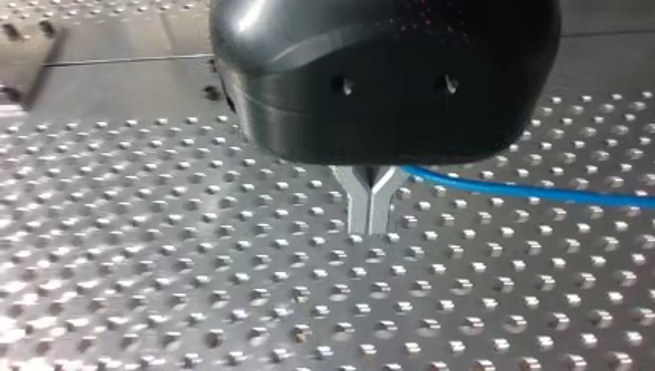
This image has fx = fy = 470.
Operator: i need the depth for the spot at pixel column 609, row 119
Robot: Roughly 29.6 cm.
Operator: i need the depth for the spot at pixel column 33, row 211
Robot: Roughly 27.0 cm.
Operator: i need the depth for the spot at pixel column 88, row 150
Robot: Roughly 29.8 cm.
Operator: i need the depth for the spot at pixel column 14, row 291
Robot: Roughly 23.9 cm.
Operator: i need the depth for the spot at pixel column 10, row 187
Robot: Roughly 28.1 cm.
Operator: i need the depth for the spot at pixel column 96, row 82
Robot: Roughly 33.8 cm.
